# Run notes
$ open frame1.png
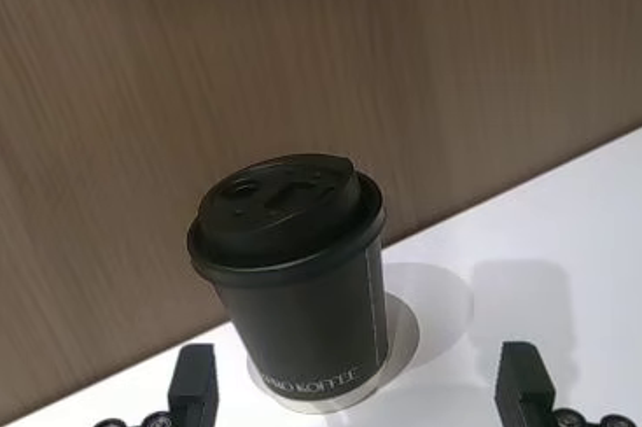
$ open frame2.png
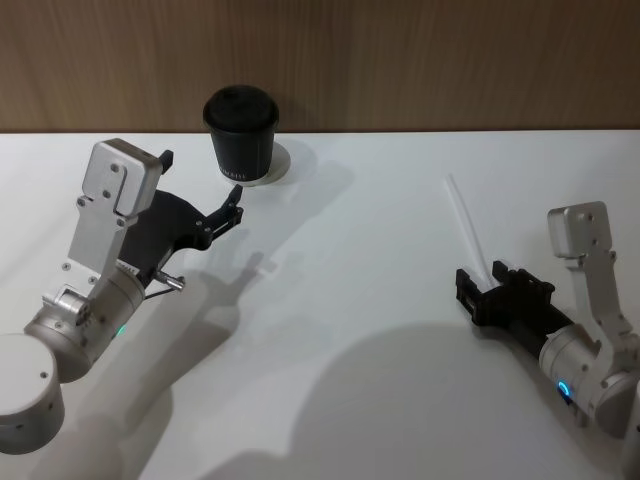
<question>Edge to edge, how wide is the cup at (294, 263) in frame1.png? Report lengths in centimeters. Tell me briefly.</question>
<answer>The real width of the cup at (294, 263) in frame1.png is roughly 7.1 centimeters.</answer>
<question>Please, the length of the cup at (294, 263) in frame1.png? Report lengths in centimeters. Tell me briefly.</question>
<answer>The maximum extent of the cup at (294, 263) in frame1.png is roughly 11.5 centimeters.</answer>
